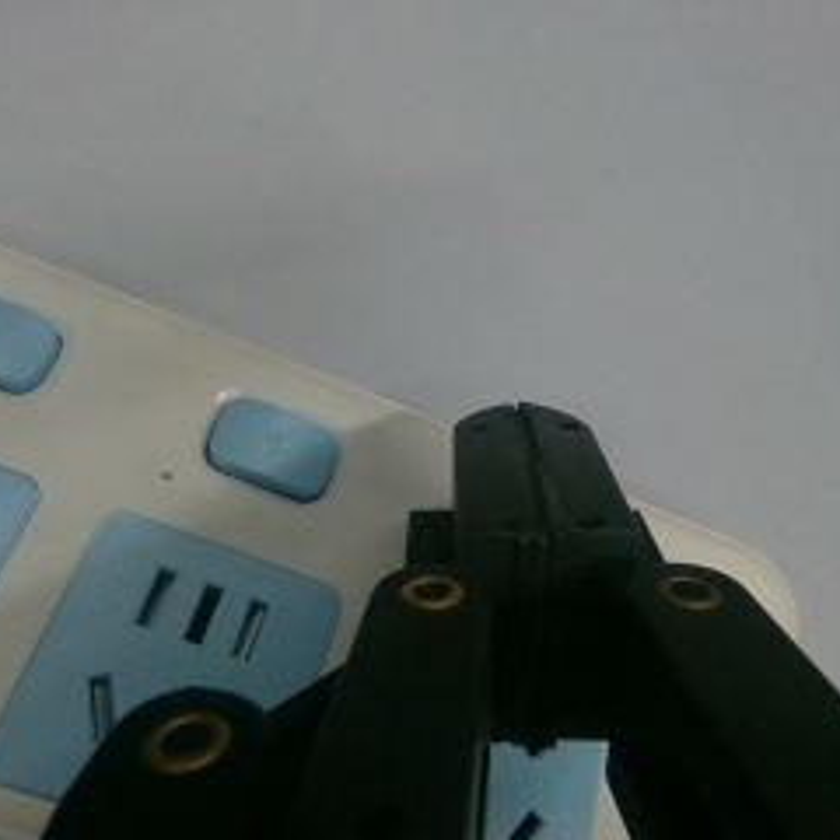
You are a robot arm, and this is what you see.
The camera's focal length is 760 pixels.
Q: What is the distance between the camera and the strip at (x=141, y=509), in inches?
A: about 4.0 inches
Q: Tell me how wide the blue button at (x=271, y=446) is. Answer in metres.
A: about 0.011 metres
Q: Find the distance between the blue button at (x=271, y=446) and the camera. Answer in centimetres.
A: about 11.1 centimetres
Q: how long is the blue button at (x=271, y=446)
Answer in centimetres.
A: about 1.9 centimetres
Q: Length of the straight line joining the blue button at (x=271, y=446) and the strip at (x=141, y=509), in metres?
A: about 0.020 metres
